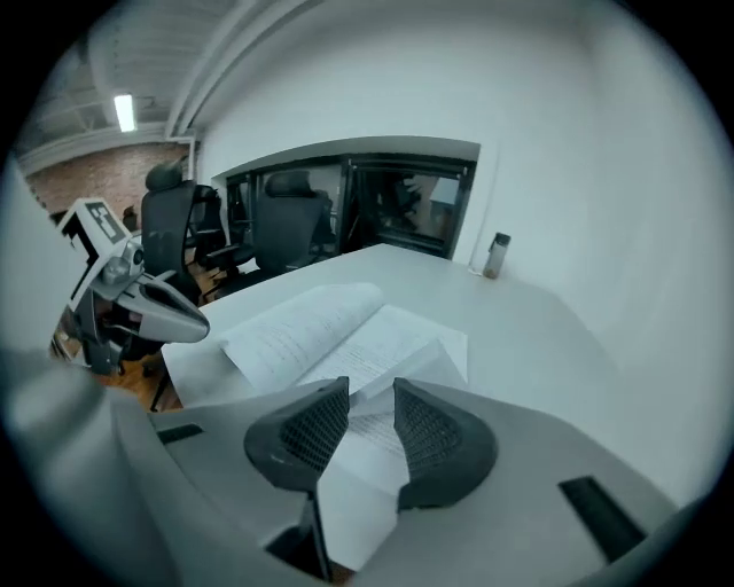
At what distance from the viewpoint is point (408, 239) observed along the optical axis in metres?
1.35

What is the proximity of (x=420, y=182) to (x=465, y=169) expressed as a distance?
13.47 inches

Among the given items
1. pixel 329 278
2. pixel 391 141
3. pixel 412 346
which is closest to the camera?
pixel 412 346

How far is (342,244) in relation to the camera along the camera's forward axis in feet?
4.88

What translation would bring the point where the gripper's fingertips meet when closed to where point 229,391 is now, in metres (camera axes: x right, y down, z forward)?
(-0.159, 0.063, 0.048)

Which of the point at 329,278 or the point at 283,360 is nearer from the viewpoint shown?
the point at 283,360

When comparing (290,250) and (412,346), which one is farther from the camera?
(290,250)

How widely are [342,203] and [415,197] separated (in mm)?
585

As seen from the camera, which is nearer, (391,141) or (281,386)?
(281,386)

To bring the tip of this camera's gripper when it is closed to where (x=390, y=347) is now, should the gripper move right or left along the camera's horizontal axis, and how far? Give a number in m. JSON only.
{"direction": "right", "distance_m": 0.037}

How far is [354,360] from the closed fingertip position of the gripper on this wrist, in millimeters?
125

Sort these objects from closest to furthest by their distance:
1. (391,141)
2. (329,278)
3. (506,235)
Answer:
(329,278), (506,235), (391,141)

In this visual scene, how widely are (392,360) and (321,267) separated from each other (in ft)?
1.26

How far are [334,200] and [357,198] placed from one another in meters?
0.21

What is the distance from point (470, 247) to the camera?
2.547 ft

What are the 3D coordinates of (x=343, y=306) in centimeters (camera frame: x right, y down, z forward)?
(-4.5, 2.2, 28.6)

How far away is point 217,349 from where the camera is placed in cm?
19.7

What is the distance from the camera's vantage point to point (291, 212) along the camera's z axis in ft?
3.37

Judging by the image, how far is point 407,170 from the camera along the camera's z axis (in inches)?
40.43

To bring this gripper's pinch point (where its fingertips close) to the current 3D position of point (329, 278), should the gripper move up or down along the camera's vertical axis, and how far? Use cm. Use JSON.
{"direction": "up", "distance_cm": 9.5}

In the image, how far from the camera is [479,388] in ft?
0.63

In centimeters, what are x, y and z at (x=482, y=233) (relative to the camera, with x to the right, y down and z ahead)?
(54.6, -29.5, 73.6)

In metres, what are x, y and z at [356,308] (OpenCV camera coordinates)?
(-0.025, 0.027, 0.296)

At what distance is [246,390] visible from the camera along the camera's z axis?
0.530 ft

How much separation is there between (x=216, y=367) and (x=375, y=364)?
8.54 inches

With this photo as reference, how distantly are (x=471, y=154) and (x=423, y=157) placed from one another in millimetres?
321

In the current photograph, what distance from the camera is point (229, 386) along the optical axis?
15.9 centimetres
